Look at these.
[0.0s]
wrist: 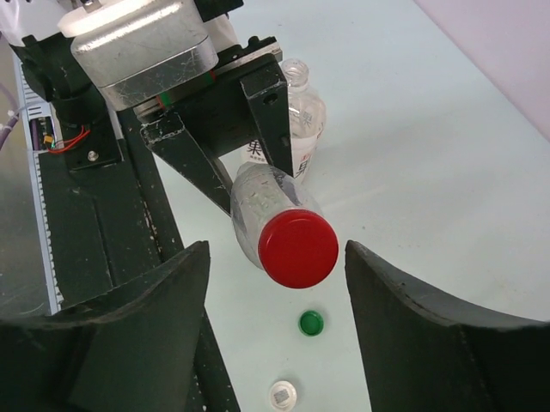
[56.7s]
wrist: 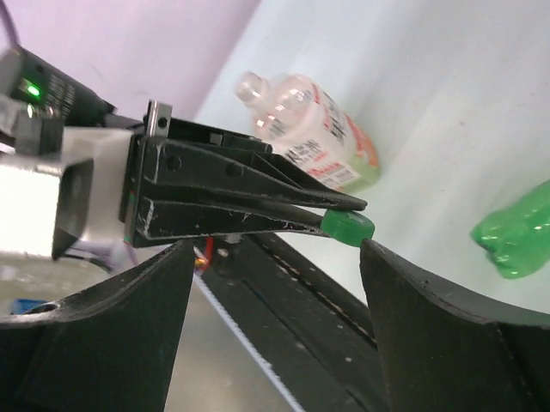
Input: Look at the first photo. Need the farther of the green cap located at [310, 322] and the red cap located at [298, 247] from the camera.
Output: green cap
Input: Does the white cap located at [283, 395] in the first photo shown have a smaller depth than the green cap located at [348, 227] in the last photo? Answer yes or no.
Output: no
